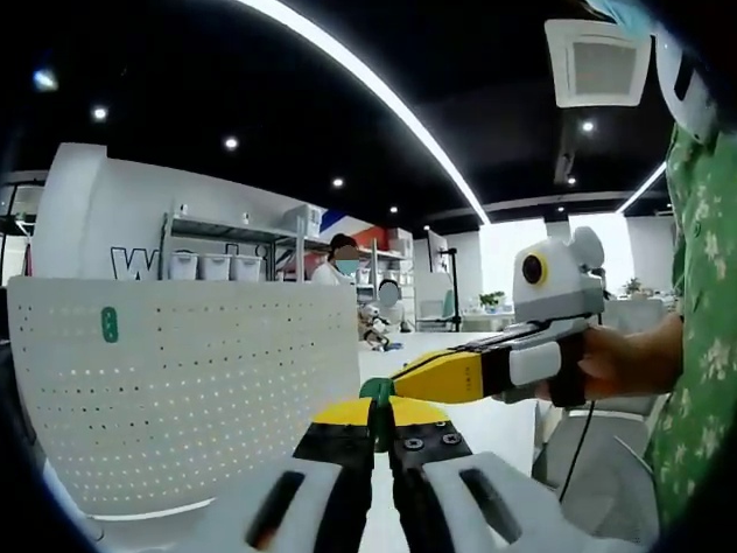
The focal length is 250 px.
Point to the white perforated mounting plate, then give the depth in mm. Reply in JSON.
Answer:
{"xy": [195, 393], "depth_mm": 260}

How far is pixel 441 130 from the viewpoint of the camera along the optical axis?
2562 millimetres

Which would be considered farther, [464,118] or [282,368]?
[464,118]

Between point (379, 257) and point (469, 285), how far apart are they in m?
2.260

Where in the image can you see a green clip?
[110, 324]

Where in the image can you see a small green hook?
[378, 391]

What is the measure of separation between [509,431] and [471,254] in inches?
213.07

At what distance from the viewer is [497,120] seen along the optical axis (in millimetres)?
2228

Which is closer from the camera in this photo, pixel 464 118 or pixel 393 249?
pixel 464 118

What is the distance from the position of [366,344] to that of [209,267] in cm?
154.2

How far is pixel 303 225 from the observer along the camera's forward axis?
2.774m

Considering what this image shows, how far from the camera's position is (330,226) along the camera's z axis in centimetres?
412.5

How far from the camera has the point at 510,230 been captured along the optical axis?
4.954 m

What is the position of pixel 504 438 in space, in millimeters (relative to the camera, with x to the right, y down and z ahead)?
(306, 366, 408)

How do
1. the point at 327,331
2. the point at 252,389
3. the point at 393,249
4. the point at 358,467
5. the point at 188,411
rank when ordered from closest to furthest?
the point at 358,467 → the point at 188,411 → the point at 252,389 → the point at 327,331 → the point at 393,249

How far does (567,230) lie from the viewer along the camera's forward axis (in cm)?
419.9

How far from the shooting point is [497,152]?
2903mm

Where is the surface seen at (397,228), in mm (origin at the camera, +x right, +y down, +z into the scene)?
(645, -1101, 5516)

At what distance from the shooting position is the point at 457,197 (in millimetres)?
4639

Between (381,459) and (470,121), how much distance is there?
10.419 feet
